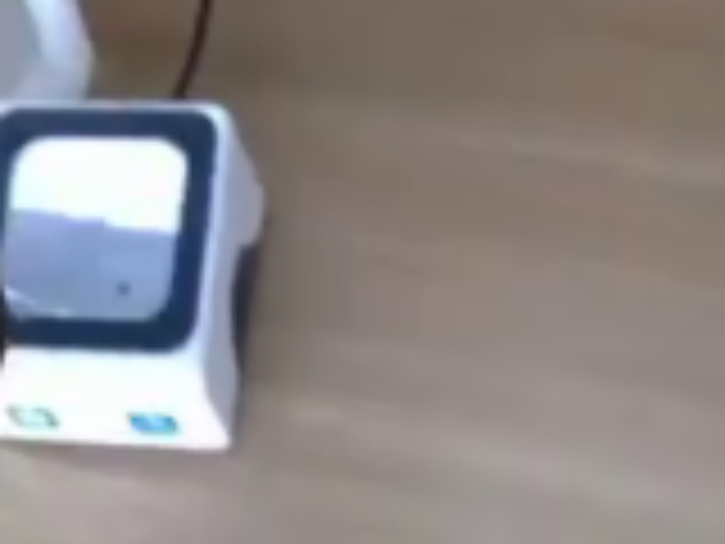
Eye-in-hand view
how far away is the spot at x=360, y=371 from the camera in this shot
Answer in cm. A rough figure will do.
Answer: Approximately 40 centimeters.
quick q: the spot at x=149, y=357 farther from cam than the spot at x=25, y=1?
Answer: No.
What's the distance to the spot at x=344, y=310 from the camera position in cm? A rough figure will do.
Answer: Approximately 41 centimeters.
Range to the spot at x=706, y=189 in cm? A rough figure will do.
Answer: Approximately 43 centimeters.
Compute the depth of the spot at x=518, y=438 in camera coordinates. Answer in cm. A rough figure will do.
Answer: Approximately 38 centimeters.
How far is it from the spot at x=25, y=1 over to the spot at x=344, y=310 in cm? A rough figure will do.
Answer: Approximately 20 centimeters.
